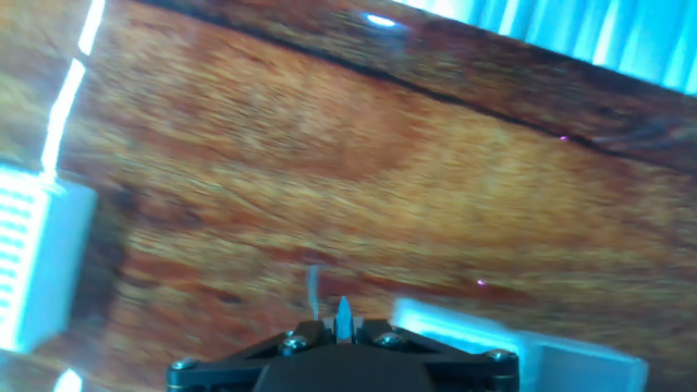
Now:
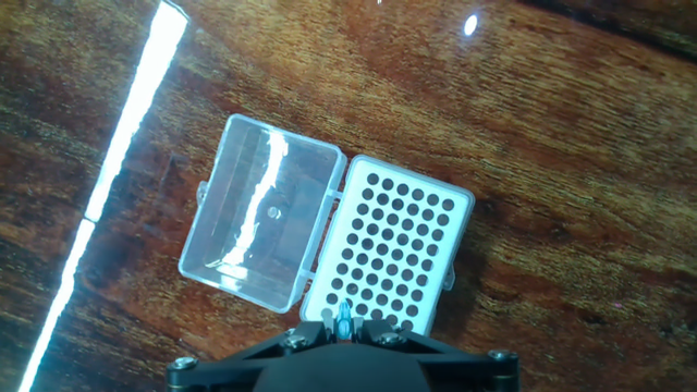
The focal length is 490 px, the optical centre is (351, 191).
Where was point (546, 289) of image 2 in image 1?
[183, 273]
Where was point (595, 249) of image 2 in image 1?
[226, 233]
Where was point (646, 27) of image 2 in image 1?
[259, 20]
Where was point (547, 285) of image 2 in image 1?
[184, 270]
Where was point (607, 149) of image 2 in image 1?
[231, 139]
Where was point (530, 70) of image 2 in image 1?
[153, 66]
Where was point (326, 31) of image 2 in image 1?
out of view
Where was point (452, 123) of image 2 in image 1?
[84, 121]
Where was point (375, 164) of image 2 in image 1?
out of view
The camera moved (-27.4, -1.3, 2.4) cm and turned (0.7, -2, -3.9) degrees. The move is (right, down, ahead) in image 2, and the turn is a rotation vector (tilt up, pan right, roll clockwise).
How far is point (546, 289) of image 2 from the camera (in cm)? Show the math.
Same point in image 1: (183, 273)
Lens distortion: small
Without the rotation = (183, 273) rotated by (-0.7, 2, 3.9) degrees = (196, 267)
Disparity in x = 196 − 546 = -350 px
Pixels from centre = 196 − 351 = -155 px
Depth = (focal length × move right − pixels from centre × move ahead) / disparity = (490 × (-27.4) − (-155) × 2.4) / (-350) = (-13426 − (-372)) / (-350) = -13054 / (-350) = 37.3 cm
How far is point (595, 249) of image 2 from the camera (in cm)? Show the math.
Same point in image 1: (226, 233)
Lens distortion: small
Without the rotation = (226, 233) rotated by (-0.7, 2, 3.9) degrees = (241, 231)
Disparity in x = 241 − 595 = -354 px
Pixels from centre = 241 − 351 = -110 px
Depth = (focal length × move right − pixels from centre × move ahead) / disparity = (490 × (-27.4) − (-110) × 2.4) / (-354) = (-13426 − (-264)) / (-354) = -13162 / (-354) = 37.2 cm
